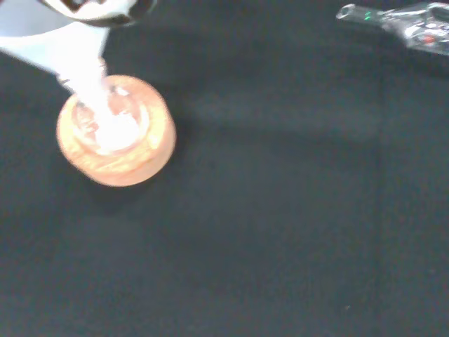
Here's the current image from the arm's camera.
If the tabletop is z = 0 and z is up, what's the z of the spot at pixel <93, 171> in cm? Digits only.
2.7
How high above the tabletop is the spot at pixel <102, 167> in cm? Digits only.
2.8
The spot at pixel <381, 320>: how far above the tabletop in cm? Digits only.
0.0
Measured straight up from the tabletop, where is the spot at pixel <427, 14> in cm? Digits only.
2.2
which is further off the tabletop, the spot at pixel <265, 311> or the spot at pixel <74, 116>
spot at pixel <74, 116>
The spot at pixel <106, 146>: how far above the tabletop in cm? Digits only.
3.1
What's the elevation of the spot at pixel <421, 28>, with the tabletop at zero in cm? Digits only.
1.6
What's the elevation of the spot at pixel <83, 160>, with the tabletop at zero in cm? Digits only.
2.8
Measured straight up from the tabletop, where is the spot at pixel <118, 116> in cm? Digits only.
4.3
